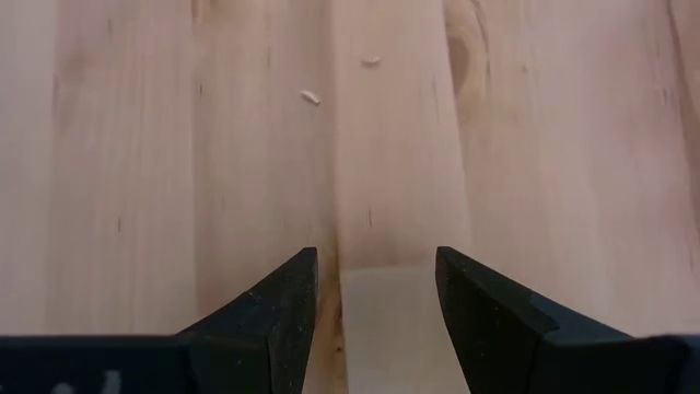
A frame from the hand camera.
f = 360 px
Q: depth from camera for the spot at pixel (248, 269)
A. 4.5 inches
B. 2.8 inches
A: A
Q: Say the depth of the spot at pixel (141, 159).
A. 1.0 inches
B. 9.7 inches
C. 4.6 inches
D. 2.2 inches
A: C
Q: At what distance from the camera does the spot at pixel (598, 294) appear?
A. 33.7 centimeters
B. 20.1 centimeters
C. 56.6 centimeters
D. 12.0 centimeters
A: D
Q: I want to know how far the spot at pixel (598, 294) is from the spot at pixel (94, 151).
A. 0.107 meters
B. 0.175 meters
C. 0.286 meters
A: B
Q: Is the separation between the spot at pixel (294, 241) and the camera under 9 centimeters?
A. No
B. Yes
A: A
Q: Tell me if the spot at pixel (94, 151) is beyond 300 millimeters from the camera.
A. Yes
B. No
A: B
